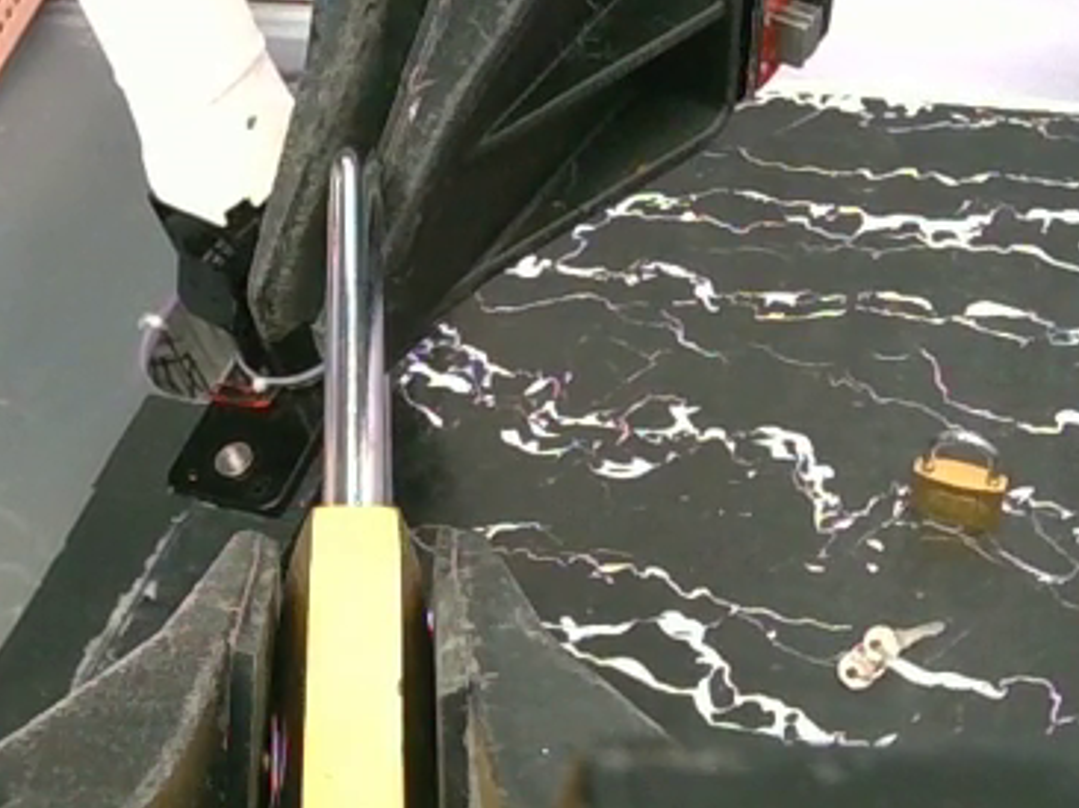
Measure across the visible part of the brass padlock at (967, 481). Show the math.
Physical size ≈ 3.7 cm
Edges: (914, 469), (1006, 490)
Size in the image = √((1006 − 914)² + (490 − 469)²) = 94 px
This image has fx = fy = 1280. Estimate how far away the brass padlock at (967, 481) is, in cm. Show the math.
Distance from the camera = focal length × physical size / size in the image = 1280 × 3.7 / 94 = 50.4 cm
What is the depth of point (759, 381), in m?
0.625
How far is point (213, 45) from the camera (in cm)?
51.9
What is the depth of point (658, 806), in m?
0.039
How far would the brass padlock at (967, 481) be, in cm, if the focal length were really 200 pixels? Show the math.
Distance from the camera = focal length × physical size / size in the image = 200 × 3.7 / 94 = 7.9 cm
